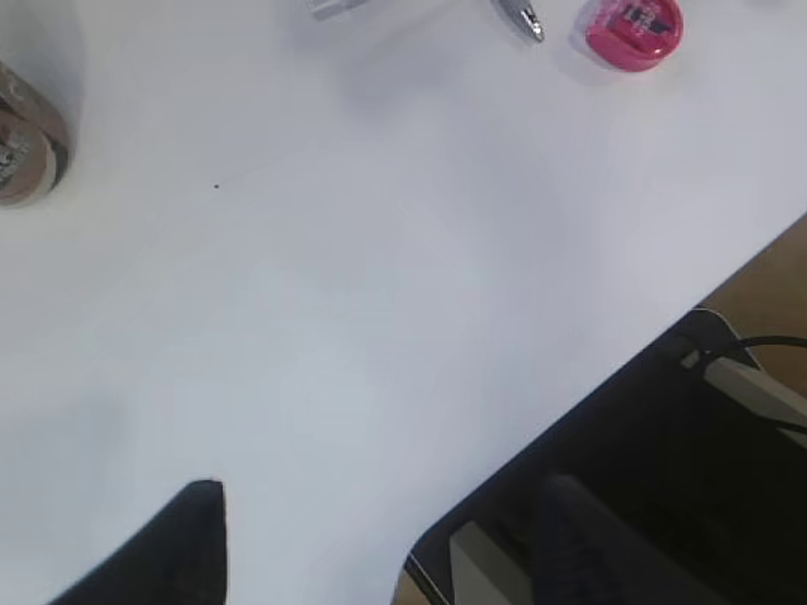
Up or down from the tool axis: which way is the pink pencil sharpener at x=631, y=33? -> up
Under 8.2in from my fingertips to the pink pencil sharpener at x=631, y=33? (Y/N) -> N
